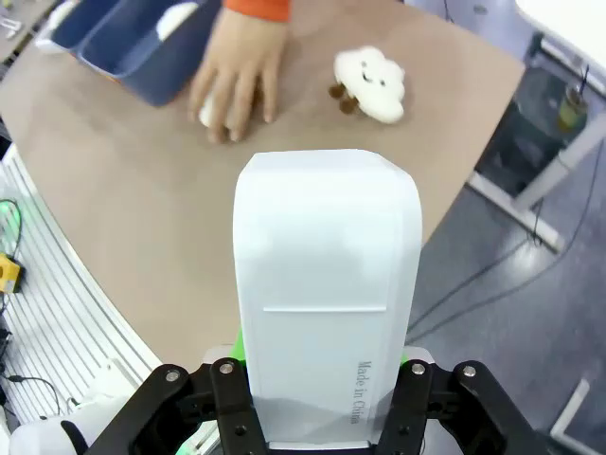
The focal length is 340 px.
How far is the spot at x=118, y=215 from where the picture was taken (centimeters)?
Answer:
Close to 42.4 cm.
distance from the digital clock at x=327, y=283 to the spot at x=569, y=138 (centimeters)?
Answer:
Roughly 108.2 cm in a straight line.
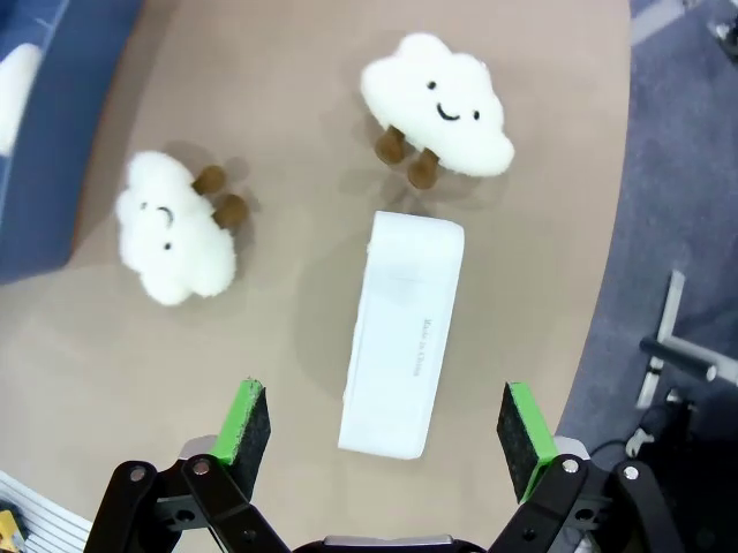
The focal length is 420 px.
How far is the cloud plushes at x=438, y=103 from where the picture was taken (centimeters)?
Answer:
Close to 22.1 cm.
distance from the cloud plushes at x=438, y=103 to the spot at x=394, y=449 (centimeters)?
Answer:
Roughly 19.5 cm in a straight line.
